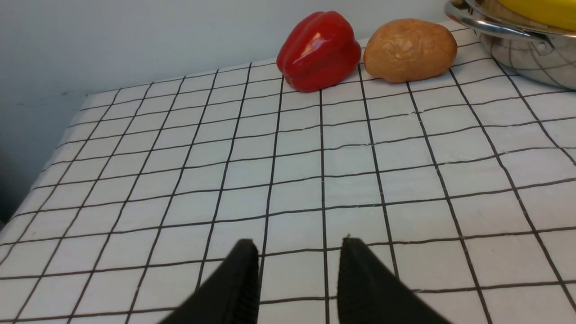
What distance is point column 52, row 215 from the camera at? roughly 39.7 cm
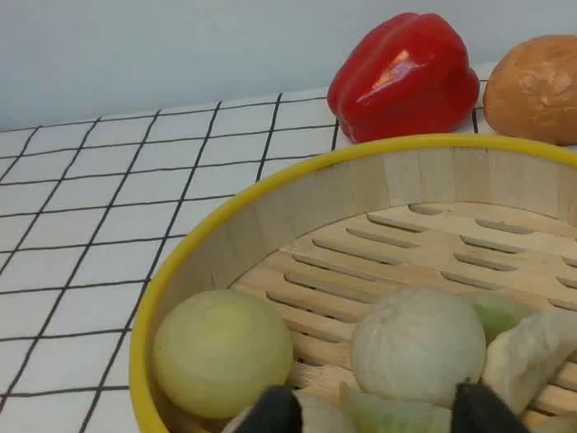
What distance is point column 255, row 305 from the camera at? roughly 30.6 cm
